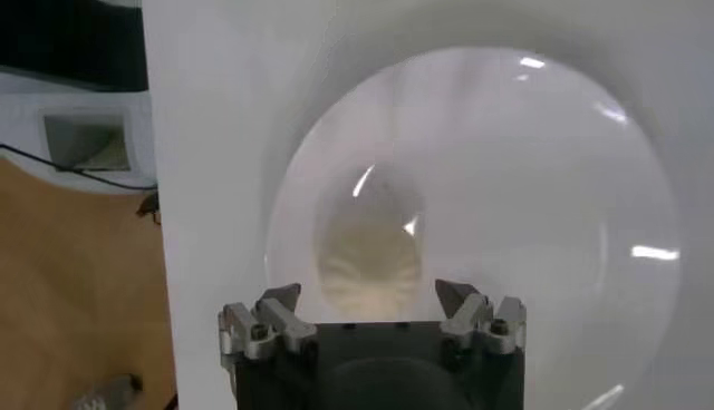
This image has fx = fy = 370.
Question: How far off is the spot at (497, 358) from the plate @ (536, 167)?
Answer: 20.0 cm

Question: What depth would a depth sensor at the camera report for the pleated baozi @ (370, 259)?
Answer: 28.6 cm

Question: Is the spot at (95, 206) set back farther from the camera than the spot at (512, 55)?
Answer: yes

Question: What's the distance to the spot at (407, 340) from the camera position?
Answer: 15.5 cm

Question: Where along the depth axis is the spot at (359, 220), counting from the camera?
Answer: 29.8 cm

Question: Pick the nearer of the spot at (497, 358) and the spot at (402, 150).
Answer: the spot at (497, 358)

